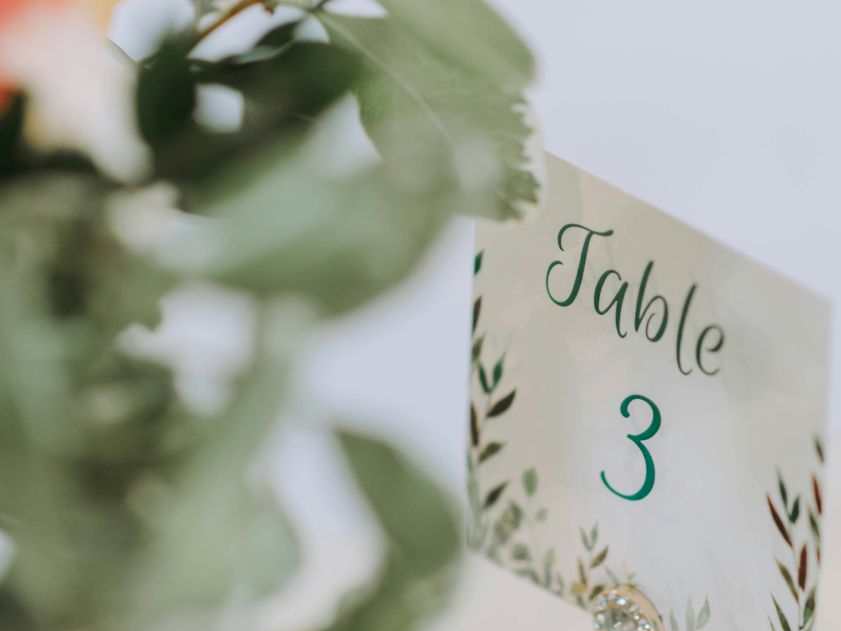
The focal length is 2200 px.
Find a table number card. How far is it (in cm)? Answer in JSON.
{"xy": [655, 430], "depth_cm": 57.0}
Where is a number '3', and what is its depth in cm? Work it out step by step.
Location: (641, 446)
Edge pixels: (632, 499), (646, 397)
Size in the image = sqrt((646 - 632)**2 + (499 - 397)**2) = 103 px
Actual size ~ 2.7 cm
Depth = focal length * actual size / size in the image = 2200 * 2.7 / 103 = 57.7 cm
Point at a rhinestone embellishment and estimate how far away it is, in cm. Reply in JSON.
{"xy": [628, 628], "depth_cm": 59.9}
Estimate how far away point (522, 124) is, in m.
0.43
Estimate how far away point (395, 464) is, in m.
0.34
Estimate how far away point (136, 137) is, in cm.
37.8
